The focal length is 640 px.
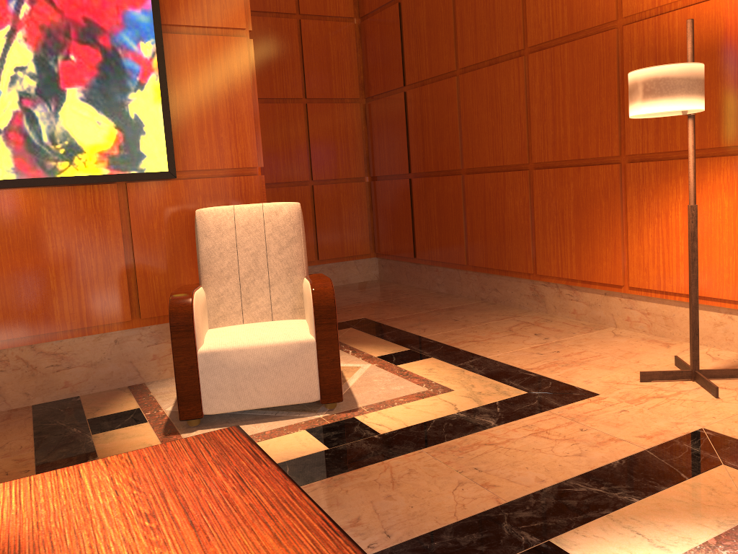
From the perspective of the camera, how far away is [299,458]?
96.9 inches

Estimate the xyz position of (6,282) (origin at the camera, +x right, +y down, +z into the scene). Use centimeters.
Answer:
(-183, 16, 321)

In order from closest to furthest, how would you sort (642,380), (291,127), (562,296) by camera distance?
(642,380)
(562,296)
(291,127)

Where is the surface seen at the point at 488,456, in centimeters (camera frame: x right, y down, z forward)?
(44, 76, 237)

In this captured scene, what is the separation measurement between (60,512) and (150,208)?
2.66 metres

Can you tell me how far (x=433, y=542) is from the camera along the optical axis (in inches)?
72.1

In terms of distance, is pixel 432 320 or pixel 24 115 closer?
pixel 24 115

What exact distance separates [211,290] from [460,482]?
5.33ft

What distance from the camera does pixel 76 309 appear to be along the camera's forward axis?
3379mm

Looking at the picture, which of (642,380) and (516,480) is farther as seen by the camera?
(642,380)

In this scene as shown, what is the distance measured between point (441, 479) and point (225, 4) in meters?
2.84

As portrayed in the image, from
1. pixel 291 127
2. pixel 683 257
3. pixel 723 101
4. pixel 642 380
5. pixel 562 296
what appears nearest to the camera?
pixel 642 380

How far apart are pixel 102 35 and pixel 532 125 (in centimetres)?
281

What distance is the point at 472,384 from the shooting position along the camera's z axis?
3184 mm

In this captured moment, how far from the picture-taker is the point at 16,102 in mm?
3132

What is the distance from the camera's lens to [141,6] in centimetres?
338

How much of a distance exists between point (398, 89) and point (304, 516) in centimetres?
540

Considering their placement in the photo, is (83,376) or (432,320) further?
(432,320)

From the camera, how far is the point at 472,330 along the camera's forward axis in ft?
14.2

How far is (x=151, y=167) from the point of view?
3.45 m

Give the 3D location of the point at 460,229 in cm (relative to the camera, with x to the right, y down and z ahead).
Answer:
(77, -19, 538)

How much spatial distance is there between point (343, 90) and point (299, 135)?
68cm

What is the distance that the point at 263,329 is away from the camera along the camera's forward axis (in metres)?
3.00
